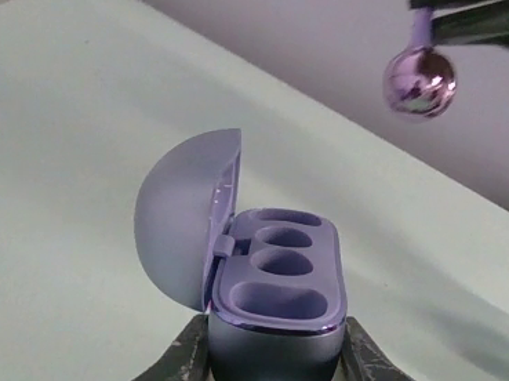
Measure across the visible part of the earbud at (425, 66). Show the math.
Physical size ≈ 1.4 cm
Opposite edges: (398, 53), (455, 82)
Size in the image = √((455 − 398)² + (82 − 53)²) = 64 px
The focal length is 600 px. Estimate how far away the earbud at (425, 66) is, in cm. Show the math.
Depth = focal length × physical size / size in the image = 600 × 1.4 / 64 = 13.1 cm
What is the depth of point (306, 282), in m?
0.121
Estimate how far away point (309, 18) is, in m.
0.781
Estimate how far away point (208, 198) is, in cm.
12.9
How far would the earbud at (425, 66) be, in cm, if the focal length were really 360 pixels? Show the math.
Depth = focal length × physical size / size in the image = 360 × 1.4 / 64 = 7.9 cm
